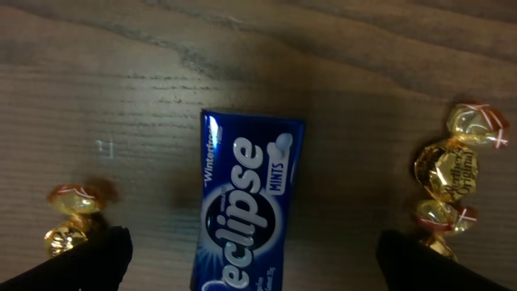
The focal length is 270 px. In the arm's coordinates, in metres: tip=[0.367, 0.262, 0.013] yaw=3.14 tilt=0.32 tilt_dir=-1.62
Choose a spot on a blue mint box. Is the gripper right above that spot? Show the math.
Blue mint box: pixel (245, 194)
Spot straight below the gripper: (257, 229)
Error right in the image ≈ -0.005 m
Error up in the image ≈ 0.014 m
Image right, in the arm's axes = (cos(yaw), sin(yaw)) = (cos(3.14), sin(3.14)) = (-1.000, 0.002)
Image up, in the arm's axes = (-sin(yaw), cos(yaw)) = (-0.002, -1.000)
Move = error right * image right + error up * image up = -0.005 * (-1.000, 0.002) + 0.014 * (-0.002, -1.000) = (0.005, -0.014) m
Target = tip + move = (0.367, 0.262) + (0.005, -0.014) = (0.372, 0.248) m
Length of the move = sqrt(0.005^2 + (-0.014)^2) = 0.015 m
Lined up (within 0.02 m)? 0.015 < 0.02, so yes
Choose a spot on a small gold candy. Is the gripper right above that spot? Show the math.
Small gold candy: pixel (65, 238)
Spot straight below the gripper: (257, 229)
Error right in the image ≈ -0.084 m
Error up in the image ≈ -0.014 m
Image right, in the arm's axes = (cos(yaw), sin(yaw)) = (cos(3.14), sin(3.14)) = (-1.000, 0.002)
Image up, in the arm's axes = (-sin(yaw), cos(yaw)) = (-0.002, -1.000)
Move = error right * image right + error up * image up = -0.084 * (-1.000, 0.002) + (-0.014) * (-0.002, -1.000) = (0.084, 0.014) m
Target = tip + move = (0.367, 0.262) + (0.084, 0.014) = (0.451, 0.276) m
Length of the move = sqrt(0.084^2 + 0.014^2) = 0.085 m
Lined up (within 0.02 m)? 0.085 >= 0.02, so no
